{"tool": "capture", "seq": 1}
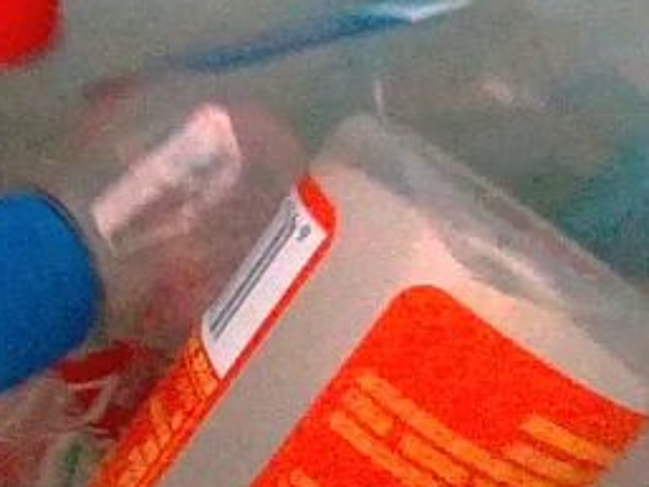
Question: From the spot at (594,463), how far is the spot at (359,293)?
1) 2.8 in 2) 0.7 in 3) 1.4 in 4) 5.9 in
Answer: 3) 1.4 in

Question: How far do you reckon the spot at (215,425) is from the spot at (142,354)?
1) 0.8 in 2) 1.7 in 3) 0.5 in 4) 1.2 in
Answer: 2) 1.7 in

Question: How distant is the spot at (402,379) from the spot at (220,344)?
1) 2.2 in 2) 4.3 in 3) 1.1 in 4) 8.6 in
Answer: 3) 1.1 in

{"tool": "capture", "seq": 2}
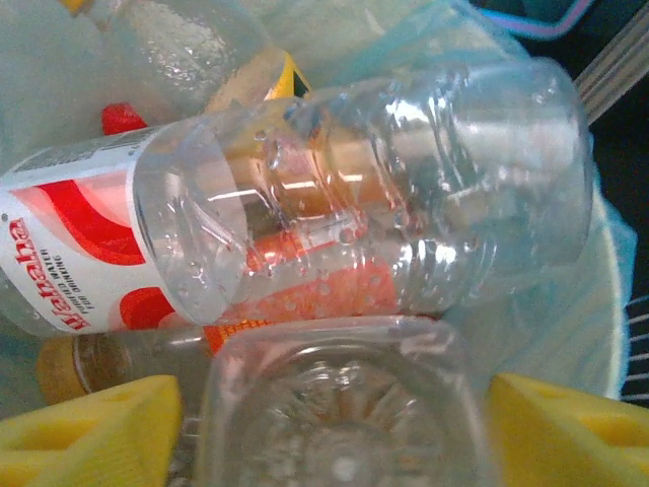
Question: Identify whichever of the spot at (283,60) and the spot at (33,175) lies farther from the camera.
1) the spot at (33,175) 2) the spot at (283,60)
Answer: 2) the spot at (283,60)

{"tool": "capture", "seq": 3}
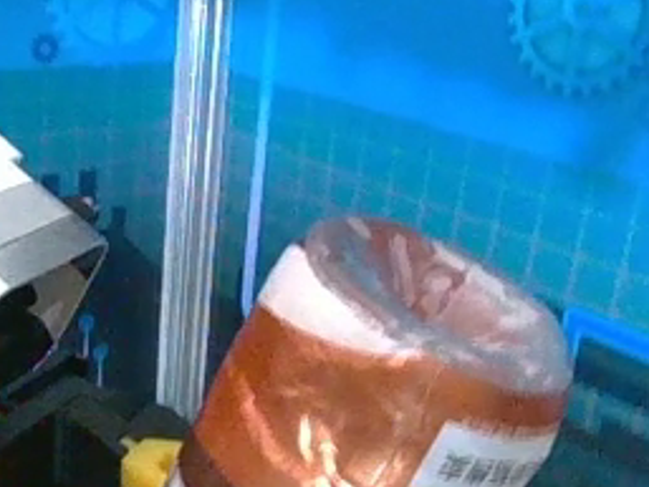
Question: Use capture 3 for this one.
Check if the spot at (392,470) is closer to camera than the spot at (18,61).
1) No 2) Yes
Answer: 2) Yes

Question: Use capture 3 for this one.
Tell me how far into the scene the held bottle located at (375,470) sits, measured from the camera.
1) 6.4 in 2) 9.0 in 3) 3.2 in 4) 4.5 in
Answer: 1) 6.4 in

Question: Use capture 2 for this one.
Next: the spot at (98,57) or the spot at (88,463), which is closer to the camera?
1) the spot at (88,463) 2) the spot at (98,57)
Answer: 1) the spot at (88,463)

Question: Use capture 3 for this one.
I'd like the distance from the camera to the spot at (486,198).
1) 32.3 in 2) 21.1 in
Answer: 1) 32.3 in

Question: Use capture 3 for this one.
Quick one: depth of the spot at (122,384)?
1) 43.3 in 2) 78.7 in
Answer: 1) 43.3 in

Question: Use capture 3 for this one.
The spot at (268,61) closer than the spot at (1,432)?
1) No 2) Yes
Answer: 1) No

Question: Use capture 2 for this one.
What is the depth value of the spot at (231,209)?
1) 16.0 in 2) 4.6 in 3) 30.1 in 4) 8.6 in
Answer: 2) 4.6 in

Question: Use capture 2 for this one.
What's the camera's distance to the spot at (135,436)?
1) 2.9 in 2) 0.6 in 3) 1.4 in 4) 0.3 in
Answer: 1) 2.9 in

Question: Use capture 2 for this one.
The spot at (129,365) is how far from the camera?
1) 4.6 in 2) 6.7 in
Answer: 2) 6.7 in

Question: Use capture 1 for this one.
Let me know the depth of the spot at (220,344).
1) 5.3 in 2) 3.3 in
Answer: 1) 5.3 in

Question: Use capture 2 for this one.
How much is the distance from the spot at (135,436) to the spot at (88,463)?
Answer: 0.6 in.

